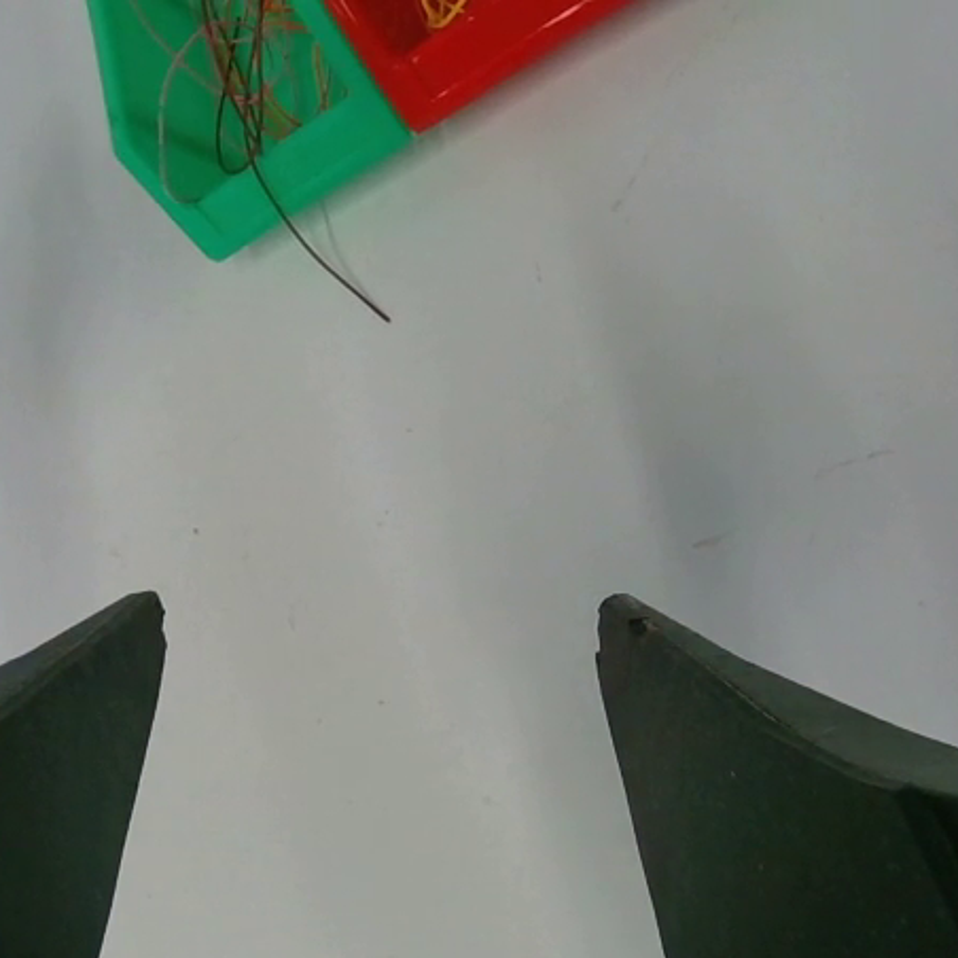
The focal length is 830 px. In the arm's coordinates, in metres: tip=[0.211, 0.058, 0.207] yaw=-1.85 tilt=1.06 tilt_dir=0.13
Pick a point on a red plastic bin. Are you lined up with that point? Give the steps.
Red plastic bin: pixel (429, 73)
Spot straight below the gripper: (687, 575)
Gap right in the picture ~ -0.080 m
Gap up in the picture ~ 0.196 m
Picture right, in the arm's axes = (cos(yaw), sin(yaw)) = (cos(-1.85), sin(-1.85)) = (-0.276, -0.961)
Picture up, in the arm's axes = (-sin(yaw), cos(yaw)) = (0.961, -0.276)
Move = gap right * picture right + gap up * picture up = -0.080 * (-0.276, -0.961) + 0.196 * (0.961, -0.276) = (0.210, 0.023) m
New position = tip + move = (0.211, 0.058) + (0.210, 0.023) = (0.421, 0.081) m
Length of the move = sqrt(0.210**2 + 0.023**2) = 0.211 m
Lined up (within 0.02 m)? 0.211 >= 0.02, so no
